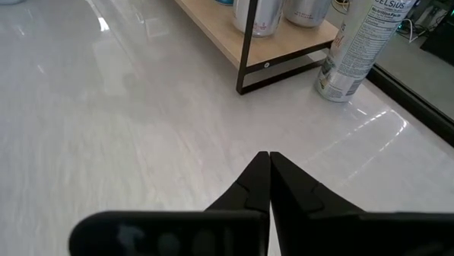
> Before grasping the thin black post, what lateral and vertical alignment move is needed in cm?
0.8 left, 3.6 up
> in gripper-cam coordinates, is the Coke can at (268, 0) an up move or a down move?
up
> Would the thin black post remain out ahead of the end effector after it moves 30 cm forward? Return a boolean.
false
